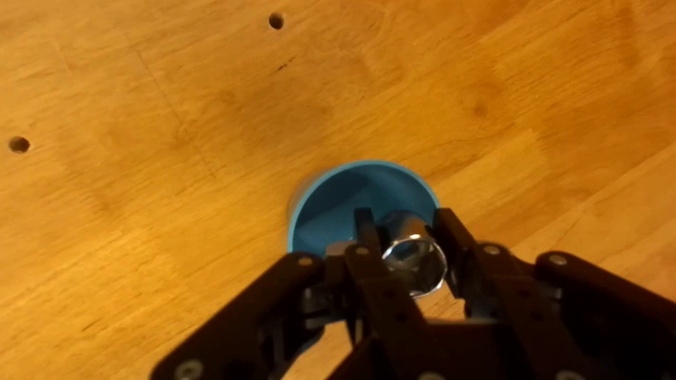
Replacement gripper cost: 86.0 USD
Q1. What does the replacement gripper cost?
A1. 86.0 USD

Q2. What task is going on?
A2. The gripper seems to be putting a shiny metal object into a blue cup or taking it out.

Q3. In this picture, how far from the camera is the shiny metal hollow cylinder at (414, 259), in mm? Roughly is fine. Say it as you would aloud.
A3. One hundred fifty-four millimetres

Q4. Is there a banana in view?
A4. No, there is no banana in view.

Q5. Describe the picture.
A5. A black gripper holds a shiny metal cylindrical object over a blue cup on a wooden surface with a couple of small holes.

Q6. How far away from the viewer does pixel (326, 51) sit, in mm? Roughly is fine. Say it as you would aloud.
A6. Two hundred forty-six millimetres

